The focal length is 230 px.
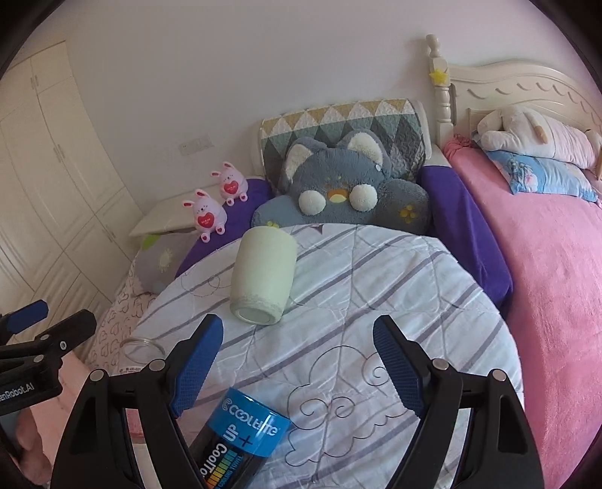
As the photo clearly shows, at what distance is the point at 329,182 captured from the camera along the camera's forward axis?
75.5cm

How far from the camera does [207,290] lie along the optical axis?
1.121 ft

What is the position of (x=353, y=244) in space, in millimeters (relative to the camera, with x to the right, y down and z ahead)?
(82, -19, 327)

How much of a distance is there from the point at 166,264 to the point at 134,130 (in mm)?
1060

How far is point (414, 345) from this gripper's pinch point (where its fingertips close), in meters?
0.067

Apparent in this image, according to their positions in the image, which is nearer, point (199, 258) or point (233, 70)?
point (199, 258)

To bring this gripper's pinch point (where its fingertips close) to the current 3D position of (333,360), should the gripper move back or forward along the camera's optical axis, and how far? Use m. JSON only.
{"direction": "forward", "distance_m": 0.088}

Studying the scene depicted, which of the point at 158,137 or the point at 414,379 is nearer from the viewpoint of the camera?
the point at 414,379

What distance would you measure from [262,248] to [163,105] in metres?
1.370

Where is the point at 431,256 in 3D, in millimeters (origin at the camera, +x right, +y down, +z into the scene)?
(178, -1, 269)

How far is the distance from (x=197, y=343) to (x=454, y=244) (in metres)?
0.552

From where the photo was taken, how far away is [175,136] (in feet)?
3.758

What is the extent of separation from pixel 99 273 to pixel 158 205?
0.739m

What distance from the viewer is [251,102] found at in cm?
93.7

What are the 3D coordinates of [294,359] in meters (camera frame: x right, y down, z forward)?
(-0.003, 0.108, 0.230)

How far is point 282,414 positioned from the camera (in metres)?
0.191

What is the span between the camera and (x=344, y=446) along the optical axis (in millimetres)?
152

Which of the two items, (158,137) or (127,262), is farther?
(127,262)

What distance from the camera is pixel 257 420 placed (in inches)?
5.75

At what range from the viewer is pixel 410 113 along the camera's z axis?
685 mm

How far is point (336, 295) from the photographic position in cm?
27.5

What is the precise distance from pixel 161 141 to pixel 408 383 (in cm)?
165.5

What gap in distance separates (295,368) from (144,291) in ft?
3.925

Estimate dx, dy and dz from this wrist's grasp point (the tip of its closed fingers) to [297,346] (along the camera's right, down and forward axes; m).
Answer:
(-0.001, 0.060, 0.111)

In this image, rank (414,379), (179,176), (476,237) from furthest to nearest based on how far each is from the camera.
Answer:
(179,176) > (476,237) > (414,379)

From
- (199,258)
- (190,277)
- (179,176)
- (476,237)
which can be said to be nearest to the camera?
(190,277)

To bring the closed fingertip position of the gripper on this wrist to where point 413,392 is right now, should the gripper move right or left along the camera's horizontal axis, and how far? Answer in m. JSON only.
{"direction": "right", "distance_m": 0.040}
